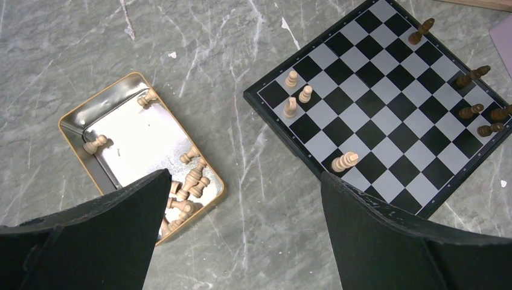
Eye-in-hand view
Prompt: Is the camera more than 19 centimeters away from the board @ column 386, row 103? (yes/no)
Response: yes

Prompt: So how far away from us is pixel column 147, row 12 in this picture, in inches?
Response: 15.8 inches

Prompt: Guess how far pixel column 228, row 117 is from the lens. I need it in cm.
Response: 36.7 centimeters

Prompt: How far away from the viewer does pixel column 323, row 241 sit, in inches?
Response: 13.1 inches

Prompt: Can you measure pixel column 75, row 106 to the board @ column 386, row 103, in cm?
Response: 43.6 centimeters

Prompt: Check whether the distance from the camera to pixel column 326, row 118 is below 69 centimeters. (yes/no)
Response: yes

